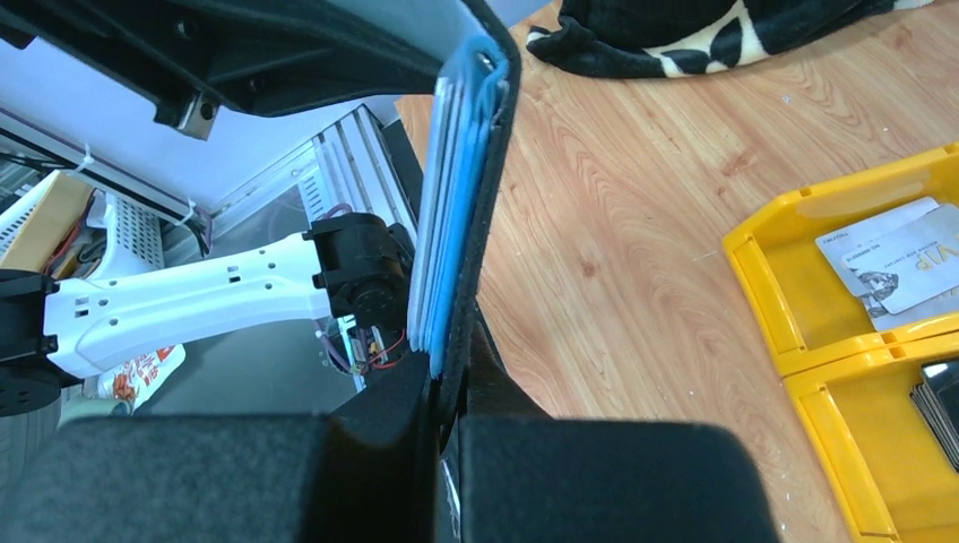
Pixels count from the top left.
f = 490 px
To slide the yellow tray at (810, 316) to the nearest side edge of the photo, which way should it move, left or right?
Right.
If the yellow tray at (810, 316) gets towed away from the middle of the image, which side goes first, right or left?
Right.
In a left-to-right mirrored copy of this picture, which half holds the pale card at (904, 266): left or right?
Left.
